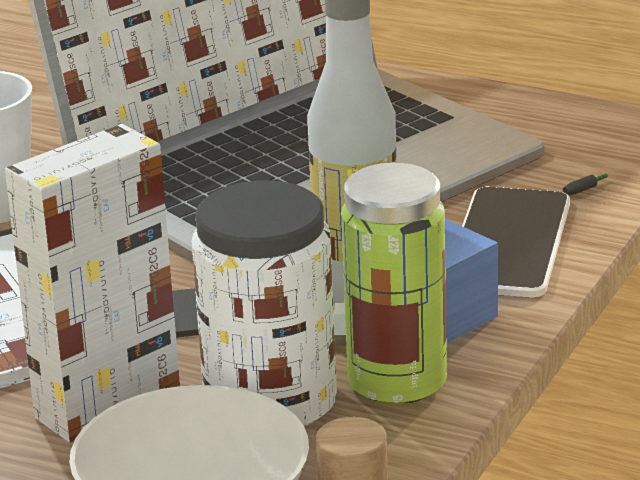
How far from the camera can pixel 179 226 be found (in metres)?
1.651

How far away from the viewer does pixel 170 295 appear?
4.712ft

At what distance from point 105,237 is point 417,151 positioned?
1.390ft

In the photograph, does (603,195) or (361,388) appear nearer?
(361,388)

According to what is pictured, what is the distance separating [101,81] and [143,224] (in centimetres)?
34.4

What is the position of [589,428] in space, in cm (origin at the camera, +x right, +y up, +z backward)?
(26.2, -18.3, -216.4)

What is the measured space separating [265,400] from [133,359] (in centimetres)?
10.2

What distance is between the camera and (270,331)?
138.1 cm

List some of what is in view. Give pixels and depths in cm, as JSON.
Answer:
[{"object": "phone", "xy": [520, 234], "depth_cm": 162.7}, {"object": "jar", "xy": [266, 295], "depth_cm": 136.8}]

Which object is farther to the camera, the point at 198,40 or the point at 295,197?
the point at 198,40

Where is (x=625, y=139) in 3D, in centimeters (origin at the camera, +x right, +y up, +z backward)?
(24.4, 8.0, -177.6)

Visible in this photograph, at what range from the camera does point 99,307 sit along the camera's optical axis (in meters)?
1.400

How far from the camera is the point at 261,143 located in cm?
176.6

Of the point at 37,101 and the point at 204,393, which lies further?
the point at 37,101

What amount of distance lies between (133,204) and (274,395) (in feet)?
0.490

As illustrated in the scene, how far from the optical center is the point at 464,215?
1674mm

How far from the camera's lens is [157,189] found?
1.397m

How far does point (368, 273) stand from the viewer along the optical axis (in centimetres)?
140.0
